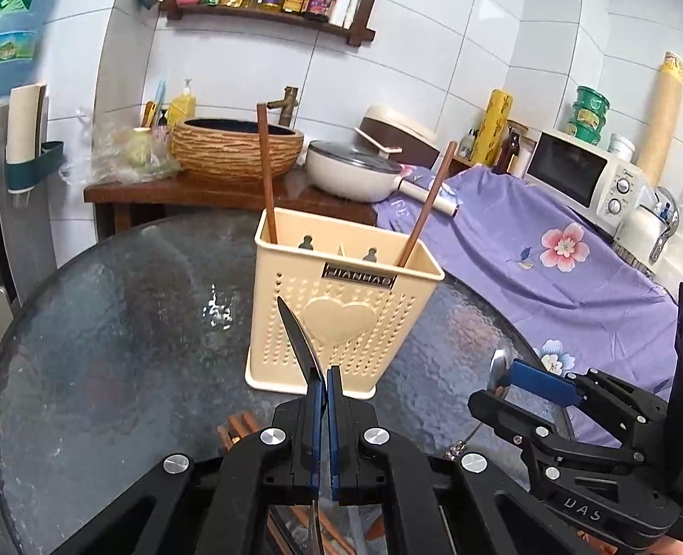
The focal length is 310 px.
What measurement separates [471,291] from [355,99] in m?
0.878

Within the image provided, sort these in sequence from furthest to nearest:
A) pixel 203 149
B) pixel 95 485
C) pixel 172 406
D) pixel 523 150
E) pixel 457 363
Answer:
pixel 523 150 → pixel 203 149 → pixel 457 363 → pixel 172 406 → pixel 95 485

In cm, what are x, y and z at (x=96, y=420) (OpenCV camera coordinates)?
(-21.1, 12.1, 18.7)

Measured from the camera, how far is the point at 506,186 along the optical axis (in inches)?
38.21

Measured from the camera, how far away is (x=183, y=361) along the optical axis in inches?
10.92

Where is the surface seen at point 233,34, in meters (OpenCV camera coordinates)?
(-0.361, -0.858, 0.800)

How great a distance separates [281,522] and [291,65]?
47.95 inches

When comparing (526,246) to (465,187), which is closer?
(526,246)

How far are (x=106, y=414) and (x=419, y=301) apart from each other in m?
0.286

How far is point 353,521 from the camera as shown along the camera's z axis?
18.9cm

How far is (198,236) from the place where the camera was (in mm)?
494

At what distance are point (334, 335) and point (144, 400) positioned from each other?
0.184 meters

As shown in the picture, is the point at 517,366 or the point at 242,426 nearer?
the point at 517,366

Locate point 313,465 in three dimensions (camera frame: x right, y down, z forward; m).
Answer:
(-0.007, 0.048, 0.069)

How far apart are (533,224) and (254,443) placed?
1026 mm

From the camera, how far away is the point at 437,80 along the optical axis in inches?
42.63

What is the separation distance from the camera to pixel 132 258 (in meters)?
0.392

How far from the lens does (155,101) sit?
823 mm

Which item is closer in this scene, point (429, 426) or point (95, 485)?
point (95, 485)

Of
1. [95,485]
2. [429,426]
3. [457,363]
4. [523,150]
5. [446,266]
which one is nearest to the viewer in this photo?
[95,485]

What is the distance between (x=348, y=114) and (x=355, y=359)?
42.68 inches

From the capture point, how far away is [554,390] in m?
0.156

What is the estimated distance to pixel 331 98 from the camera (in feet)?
3.414
